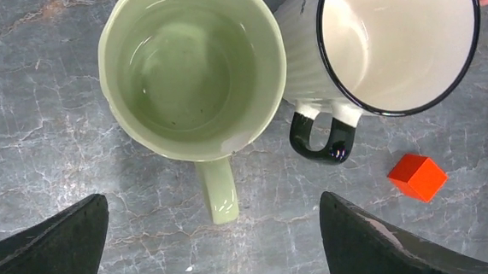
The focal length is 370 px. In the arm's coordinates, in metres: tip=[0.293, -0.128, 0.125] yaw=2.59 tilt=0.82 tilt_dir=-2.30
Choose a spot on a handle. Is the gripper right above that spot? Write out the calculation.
Handle: at (212, 170)
Spot straight below the gripper: (196, 184)
Offset right in the image ≈ 0.007 m
Offset up in the image ≈ 0.009 m
Image right, in the arm's axes = (cos(yaw), sin(yaw)) = (cos(2.59), sin(2.59)) = (-0.852, 0.524)
Image up, in the arm's axes = (-sin(yaw), cos(yaw)) = (-0.524, -0.852)
Move = offset right × image right + offset up × image up = 0.007 × (-0.852, 0.524) + 0.009 × (-0.524, -0.852) = (-0.011, -0.004) m
New position = tip + move = (0.293, -0.128) + (-0.011, -0.004) = (0.282, -0.132) m
Distance to move = √((-0.011)² + (-0.004)²) = 0.012 m
Lined up (within 0.02 m)? 0.012 < 0.02, so yes
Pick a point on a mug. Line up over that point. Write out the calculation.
Mug: at (191, 59)
Spot straight below the gripper: (196, 184)
Offset right in the image ≈ 0.006 m
Offset up in the image ≈ 0.076 m
Image right, in the arm's axes = (cos(yaw), sin(yaw)) = (cos(2.59), sin(2.59)) = (-0.852, 0.524)
Image up, in the arm's axes = (-sin(yaw), cos(yaw)) = (-0.524, -0.852)
Move = offset right × image right + offset up × image up = 0.006 × (-0.852, 0.524) + 0.076 × (-0.524, -0.852) = (-0.045, -0.062) m
New position = tip + move = (0.293, -0.128) + (-0.045, -0.062) = (0.248, -0.190) m
Distance to move = √((-0.045)² + (-0.062)²) = 0.077 m
Already lined up (within 0.02 m)? 0.077 ≥ 0.02, so no
